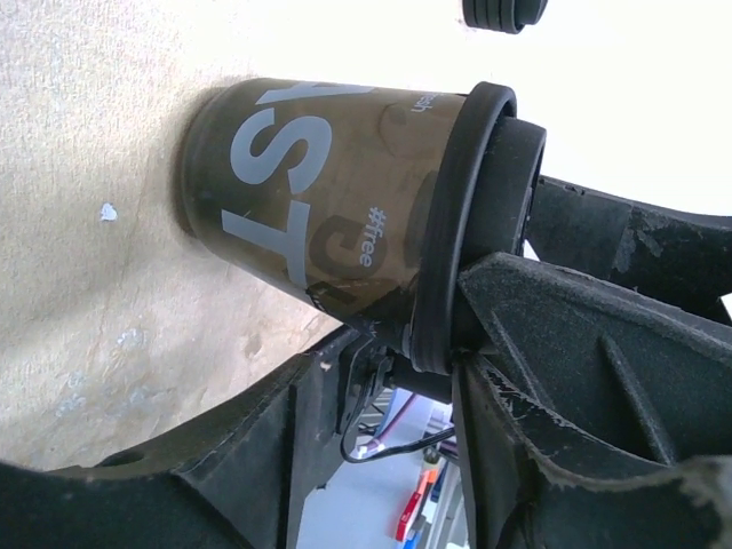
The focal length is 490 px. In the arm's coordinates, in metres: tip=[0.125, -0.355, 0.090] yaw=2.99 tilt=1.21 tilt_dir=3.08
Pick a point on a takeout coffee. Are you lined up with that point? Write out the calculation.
Takeout coffee: pixel (300, 195)
Where the gripper would land, going straight down: (164, 291)
Offset right in the image ≈ 0.014 m
Offset up in the image ≈ 0.044 m
Image right, in the arm's axes = (cos(yaw), sin(yaw)) = (cos(2.99), sin(2.99)) = (-0.989, 0.151)
Image up, in the arm's axes = (-sin(yaw), cos(yaw)) = (-0.151, -0.989)
Move = offset right * image right + offset up * image up = 0.014 * (-0.989, 0.151) + 0.044 * (-0.151, -0.989) = (-0.020, -0.041) m
Goal = tip + move = (0.125, -0.355) + (-0.020, -0.041) = (0.105, -0.396) m
Length of the move = sqrt((-0.020)^2 + (-0.041)^2) = 0.046 m
Lined up (within 0.02 m)? 0.046 >= 0.02, so no
